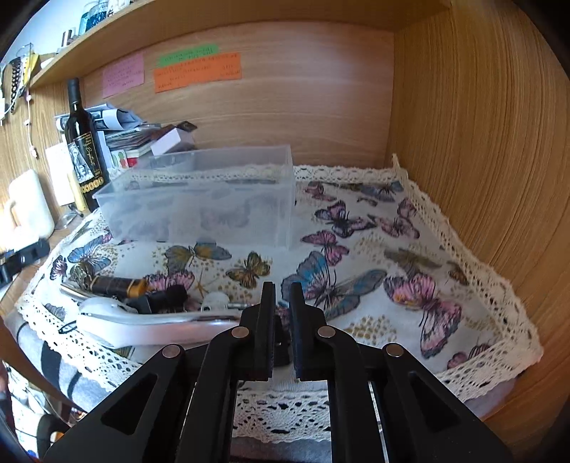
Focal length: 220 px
Straight-line distance, the cloth at (x=392, y=256) to point (x=415, y=314) in cm? No need to be exact. Say it as you would aloud.
Seven centimetres

Let me check the distance from the dark tube at (x=114, y=285) to point (x=187, y=310). Measure in cm. No need to be exact. Say it as you would aloud.
Nine centimetres

Which is further off, the dark tube at (x=114, y=285) or point (x=356, y=121)?
Point (x=356, y=121)

